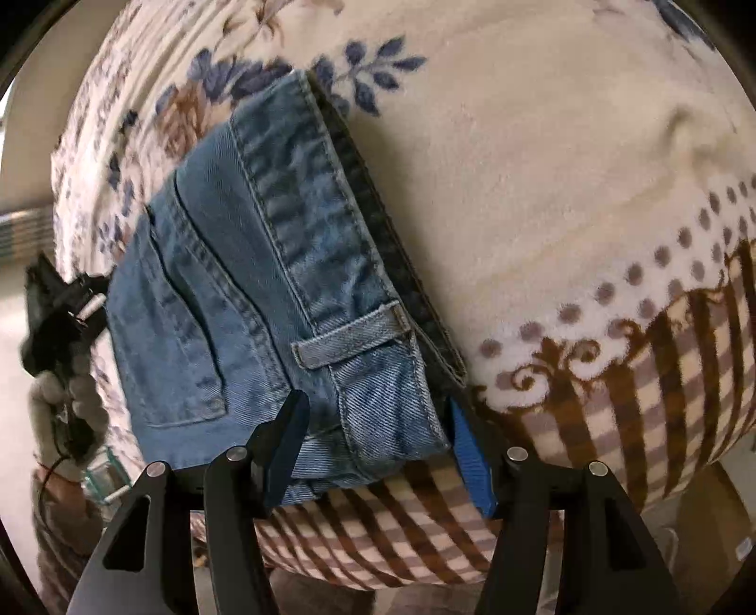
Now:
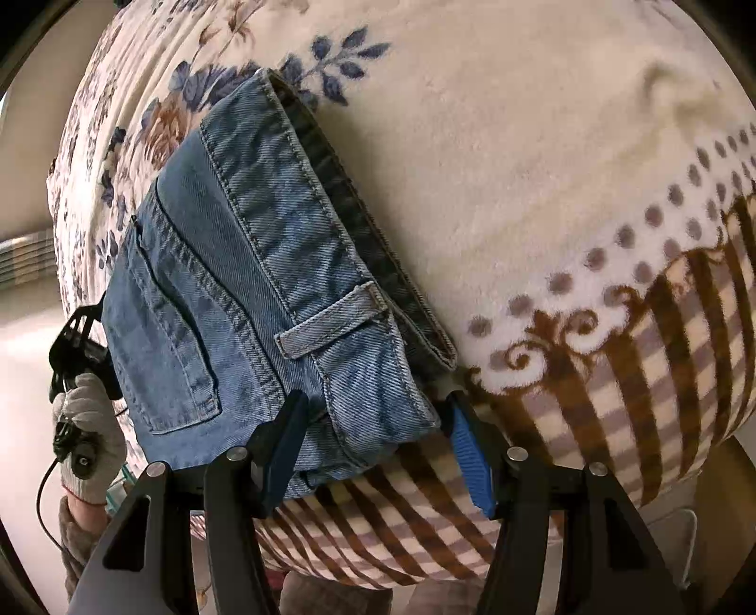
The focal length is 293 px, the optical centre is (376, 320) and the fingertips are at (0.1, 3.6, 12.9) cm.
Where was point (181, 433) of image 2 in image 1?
[181, 429]
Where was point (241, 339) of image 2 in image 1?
[256, 344]
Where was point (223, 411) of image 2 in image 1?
[229, 412]
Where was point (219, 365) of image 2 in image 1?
[229, 366]
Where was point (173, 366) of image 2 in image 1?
[179, 362]
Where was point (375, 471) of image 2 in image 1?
[379, 481]
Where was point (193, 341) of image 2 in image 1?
[201, 339]
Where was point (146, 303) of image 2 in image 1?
[154, 296]
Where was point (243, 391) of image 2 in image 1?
[253, 395]
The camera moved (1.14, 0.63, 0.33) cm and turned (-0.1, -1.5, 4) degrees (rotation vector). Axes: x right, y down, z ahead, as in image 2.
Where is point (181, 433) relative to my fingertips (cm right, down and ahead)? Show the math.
In image 1: (181, 429)
Lens distortion: too large to triangulate
Estimated depth ≈ 17.0 cm
Right of the camera ≈ -14.5 cm
Down from the camera ≈ 8.3 cm
From the fingertips = (right, down, depth) - fingertips = (-14.5, 8.3, 17.0) - (0.1, 3.6, 12.9) = (-14.6, 4.7, 4.1) cm
Between the fingers? no
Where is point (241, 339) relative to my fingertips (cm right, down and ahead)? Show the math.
In image 1: (256, 344)
Lens distortion: too large to triangulate
Estimated depth ≈ 13.2 cm
Right of the camera ≈ -6.6 cm
Down from the camera ≈ 0.9 cm
From the fingertips = (right, down, depth) - fingertips = (-6.6, 0.9, 13.2) - (0.1, 3.6, 12.9) = (-6.7, -2.7, 0.3) cm
Between the fingers? no
